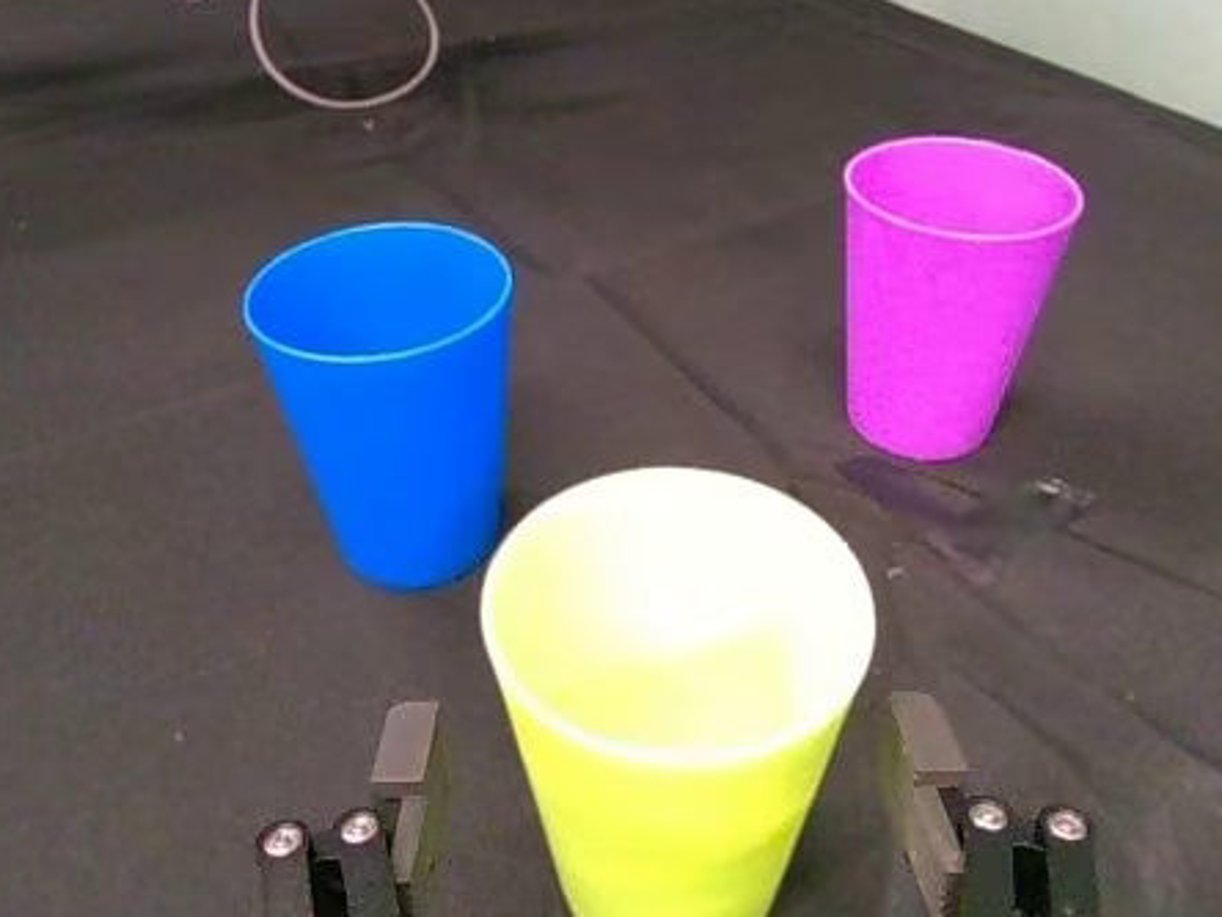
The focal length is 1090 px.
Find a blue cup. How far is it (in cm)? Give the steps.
Pixel: (378, 323)
Endpoints: (378, 224), (378, 582)
Apparent size = 582 − 224 = 358 px
Actual size ≈ 9.5 cm
Depth = focal length × actual size ÷ apparent size = 1090 × 9.5 ÷ 358 = 28.9 cm
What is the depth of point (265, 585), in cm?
29.3
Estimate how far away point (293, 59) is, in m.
0.628
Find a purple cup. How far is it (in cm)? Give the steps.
Pixel: (923, 194)
Endpoints: (964, 139), (964, 455)
Apparent size = 455 − 139 = 316 px
Actual size ≈ 9.5 cm
Depth = focal length × actual size ÷ apparent size = 1090 × 9.5 ÷ 316 = 32.8 cm
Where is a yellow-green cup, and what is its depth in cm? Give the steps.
Pixel: (678, 620)
Endpoints: (632, 472), (769, 908)
Apparent size = √((769 − 632)² + (908 − 472)²) = 457 px
Actual size ≈ 8.5 cm
Depth = focal length × actual size ÷ apparent size = 1090 × 8.5 ÷ 457 = 20.3 cm
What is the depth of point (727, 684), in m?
0.206
